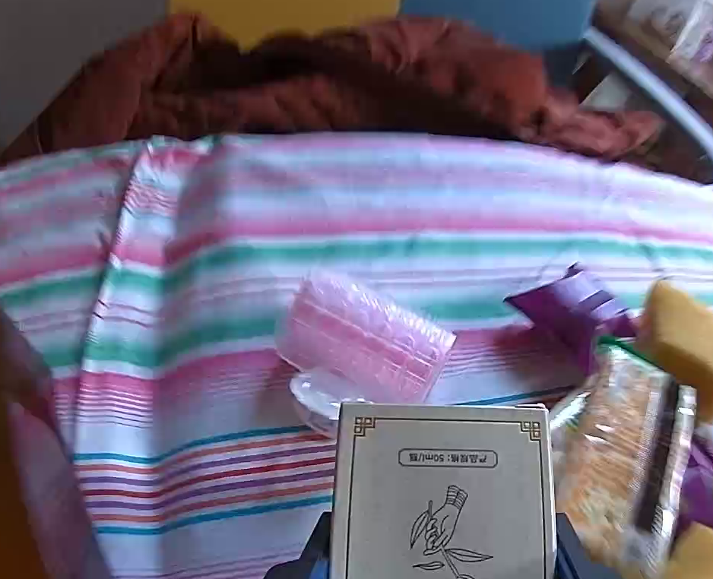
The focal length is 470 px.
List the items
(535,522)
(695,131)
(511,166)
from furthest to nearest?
1. (695,131)
2. (511,166)
3. (535,522)

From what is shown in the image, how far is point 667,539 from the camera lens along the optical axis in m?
0.123

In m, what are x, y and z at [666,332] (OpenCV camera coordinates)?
(0.162, 0.016, 0.207)

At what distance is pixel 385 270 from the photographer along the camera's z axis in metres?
0.251

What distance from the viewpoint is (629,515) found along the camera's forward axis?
0.132 meters

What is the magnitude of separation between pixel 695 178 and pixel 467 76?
1.278 ft

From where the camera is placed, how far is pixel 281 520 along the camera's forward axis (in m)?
0.159

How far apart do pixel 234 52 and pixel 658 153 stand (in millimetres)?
610

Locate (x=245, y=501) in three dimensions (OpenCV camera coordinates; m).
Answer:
(-0.046, 0.079, 0.164)

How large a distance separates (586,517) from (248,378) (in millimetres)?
150

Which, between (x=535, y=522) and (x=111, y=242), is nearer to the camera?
(x=535, y=522)

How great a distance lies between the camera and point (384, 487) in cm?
9.9

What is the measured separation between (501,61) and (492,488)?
1.532 ft

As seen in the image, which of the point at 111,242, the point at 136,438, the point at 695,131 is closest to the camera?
the point at 136,438

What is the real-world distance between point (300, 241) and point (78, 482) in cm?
16.7

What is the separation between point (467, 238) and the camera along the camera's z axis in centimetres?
27.7

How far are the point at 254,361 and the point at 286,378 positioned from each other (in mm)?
17

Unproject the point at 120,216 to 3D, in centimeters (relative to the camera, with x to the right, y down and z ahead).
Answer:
(-14.8, -5.2, 26.5)

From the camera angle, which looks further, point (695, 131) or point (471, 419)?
point (695, 131)

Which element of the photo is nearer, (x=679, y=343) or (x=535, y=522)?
(x=535, y=522)

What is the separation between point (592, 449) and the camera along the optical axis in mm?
153

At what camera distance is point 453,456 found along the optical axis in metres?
0.101

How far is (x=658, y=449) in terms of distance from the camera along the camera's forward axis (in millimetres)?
151
